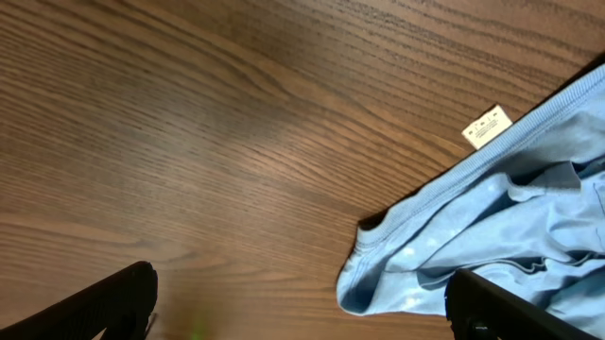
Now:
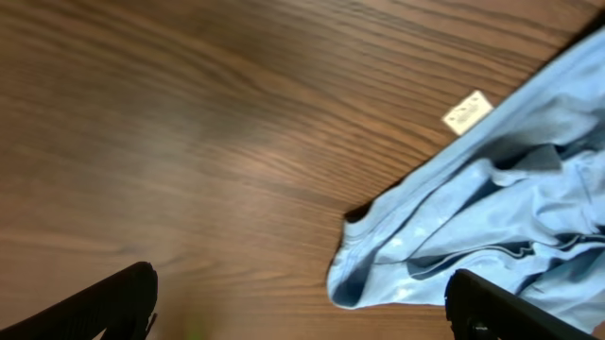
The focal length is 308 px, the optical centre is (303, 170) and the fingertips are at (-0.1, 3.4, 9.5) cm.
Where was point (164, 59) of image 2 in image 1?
[197, 60]
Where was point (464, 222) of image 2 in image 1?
[476, 235]
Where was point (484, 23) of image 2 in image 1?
[512, 40]
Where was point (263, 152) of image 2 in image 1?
[284, 155]
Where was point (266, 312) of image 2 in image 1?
[272, 313]
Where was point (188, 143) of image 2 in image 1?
[213, 141]
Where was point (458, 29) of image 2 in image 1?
[485, 45]
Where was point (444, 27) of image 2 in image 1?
[472, 42]
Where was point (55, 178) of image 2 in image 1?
[81, 169]
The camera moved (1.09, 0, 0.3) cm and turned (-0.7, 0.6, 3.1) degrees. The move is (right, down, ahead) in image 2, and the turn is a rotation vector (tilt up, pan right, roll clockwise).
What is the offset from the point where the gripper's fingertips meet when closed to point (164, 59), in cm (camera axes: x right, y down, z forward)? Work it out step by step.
Same point in image 1: (197, 60)
Lens distortion: small
Corrected for the turn = (197, 60) rotated by (0.7, -0.6, -3.1) degrees = (187, 61)
Disparity in x = 187 - 164 = 23 px
Pixels from centre = 187 - 303 = -116 px
Depth = (focal length * move right - pixels from centre * move ahead) / disparity = (308 * 1.09 - (-116) * 0.3) / 23 = (335.72 - (-34.8)) / 23 = 370.52 / 23 = 16.1 cm
Right of the camera ≈ -7.4 cm
Down from the camera ≈ -5.9 cm
From the fingertips = (right, down, depth) - fingertips = (-7.4, -5.9, 16.1) - (-0.1, 3.4, 9.5) = (-7.3, -9.3, 6.6) cm
Between the fingers? no
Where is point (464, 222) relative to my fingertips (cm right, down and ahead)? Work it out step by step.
Same point in image 1: (476, 235)
Lens distortion: small, but the point shifts too little to triangulate reliably
Estimated depth ≈ 24.8 cm
Right of the camera = (x - centre x) * depth / focal length = (464 - 303) * 24.8 / 308 = 13.0 cm
Down from the camera = (y - centre y) * depth / focal length = (222 - 170) * 24.8 / 308 = 4.2 cm
From the fingertips = (right, down, depth) - fingertips = (13.0, 4.2, 24.8) - (-0.1, 3.4, 9.5) = (13.1, 0.8, 15.3) cm
Between the fingers? no
